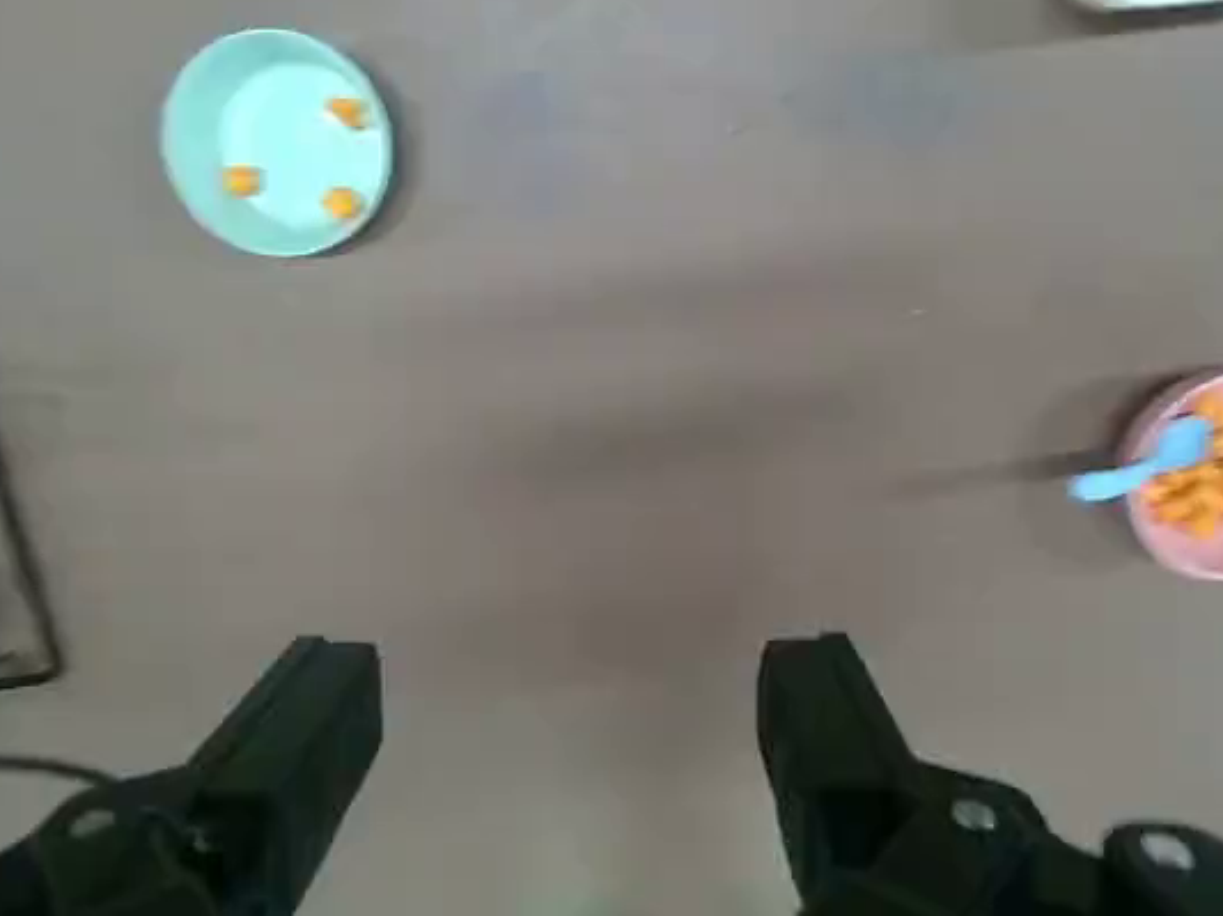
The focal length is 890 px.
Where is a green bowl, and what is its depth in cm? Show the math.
Pixel: (203, 164)
Endpoints: (277, 30), (277, 255)
Size in the image = 255 - 30 = 225 px
Physical size ~ 12.1 cm
Depth = focal length * physical size / size in the image = 890 * 12.1 / 225 = 47.9 cm
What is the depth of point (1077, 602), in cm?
60.8
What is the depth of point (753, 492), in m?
0.58
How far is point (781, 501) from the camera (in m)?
0.58
